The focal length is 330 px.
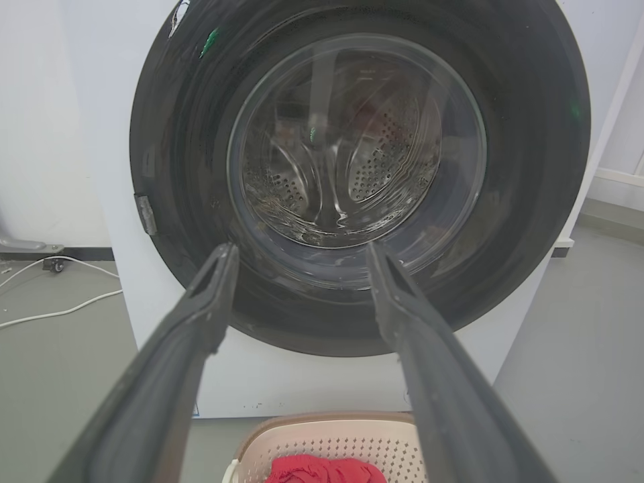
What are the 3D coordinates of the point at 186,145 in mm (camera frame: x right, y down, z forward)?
(-146, -104, 348)

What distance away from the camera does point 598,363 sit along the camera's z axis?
813mm

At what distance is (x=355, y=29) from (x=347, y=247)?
28.9 centimetres

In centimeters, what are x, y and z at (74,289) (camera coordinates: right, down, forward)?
(-75.4, 14.7, 96.6)

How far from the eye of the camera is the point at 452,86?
0.355 meters

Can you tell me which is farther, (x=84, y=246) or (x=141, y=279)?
(x=84, y=246)

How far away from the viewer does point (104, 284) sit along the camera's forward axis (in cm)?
99.7

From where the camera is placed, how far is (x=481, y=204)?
1.322ft

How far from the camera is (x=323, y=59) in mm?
346

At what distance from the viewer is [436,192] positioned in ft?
1.520

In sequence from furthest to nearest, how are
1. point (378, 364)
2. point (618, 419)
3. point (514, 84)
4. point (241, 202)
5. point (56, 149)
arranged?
point (56, 149) → point (618, 419) → point (378, 364) → point (241, 202) → point (514, 84)

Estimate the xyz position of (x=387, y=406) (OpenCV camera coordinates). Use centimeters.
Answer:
(12.2, 30.9, 62.6)

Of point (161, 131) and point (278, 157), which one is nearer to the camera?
point (161, 131)

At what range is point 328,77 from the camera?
0.368 metres

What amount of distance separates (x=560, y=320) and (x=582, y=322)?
2.40 inches

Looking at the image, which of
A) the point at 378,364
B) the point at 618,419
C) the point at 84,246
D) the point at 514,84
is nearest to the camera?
the point at 514,84

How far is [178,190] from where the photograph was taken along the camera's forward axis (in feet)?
1.196

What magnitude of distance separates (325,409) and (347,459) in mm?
111

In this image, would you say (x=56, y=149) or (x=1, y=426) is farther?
(x=56, y=149)

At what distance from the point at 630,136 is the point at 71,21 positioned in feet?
6.487

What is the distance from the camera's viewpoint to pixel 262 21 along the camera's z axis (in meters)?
0.296

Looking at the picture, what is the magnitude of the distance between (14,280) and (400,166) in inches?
48.39

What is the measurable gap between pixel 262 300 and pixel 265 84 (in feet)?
0.861
